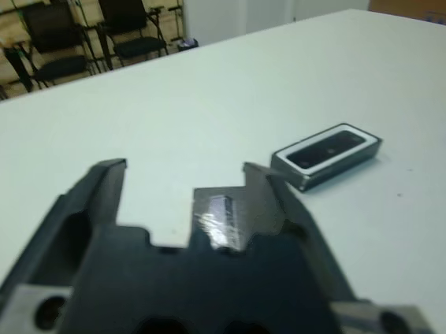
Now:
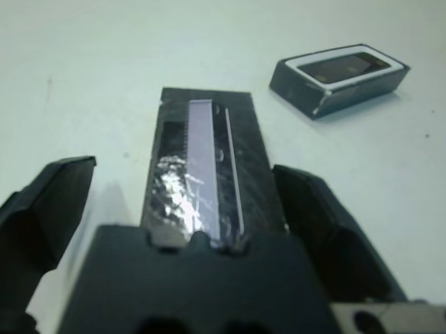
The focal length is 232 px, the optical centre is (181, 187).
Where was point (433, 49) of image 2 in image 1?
[426, 100]
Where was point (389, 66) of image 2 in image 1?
[364, 141]
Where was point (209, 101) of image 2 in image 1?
[223, 196]
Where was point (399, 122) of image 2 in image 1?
[376, 186]
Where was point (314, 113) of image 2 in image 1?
[301, 189]
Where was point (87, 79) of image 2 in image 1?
[145, 177]
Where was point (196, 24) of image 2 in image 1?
[216, 118]
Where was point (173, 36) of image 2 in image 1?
[199, 132]
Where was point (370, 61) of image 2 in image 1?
[349, 138]
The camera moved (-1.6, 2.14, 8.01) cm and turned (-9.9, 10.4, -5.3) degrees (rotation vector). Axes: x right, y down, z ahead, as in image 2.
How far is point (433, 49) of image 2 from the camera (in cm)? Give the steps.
In image 1: (426, 100)
Lens distortion: too large to triangulate
Depth by eye ≈ 26.8 cm
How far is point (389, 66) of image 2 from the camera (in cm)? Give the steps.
In image 1: (364, 141)
Lens distortion: too large to triangulate
Depth by eye ≈ 18.2 cm
